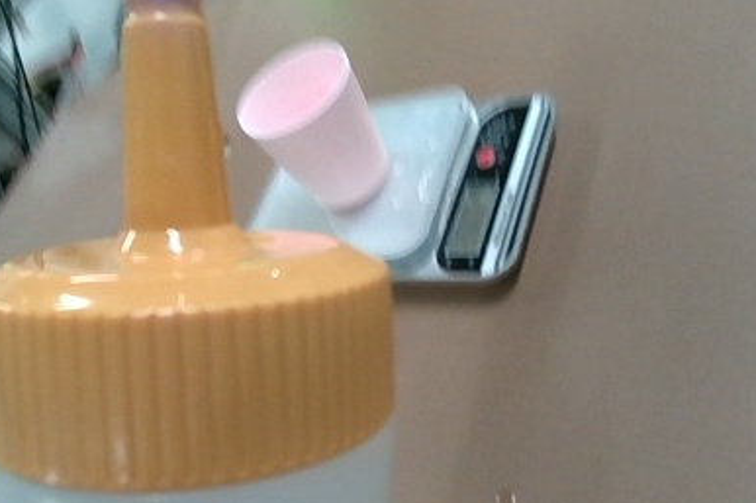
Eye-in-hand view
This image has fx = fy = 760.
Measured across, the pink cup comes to 6.6 cm.
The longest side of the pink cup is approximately 10.8 cm.
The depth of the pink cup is 46.0 cm.
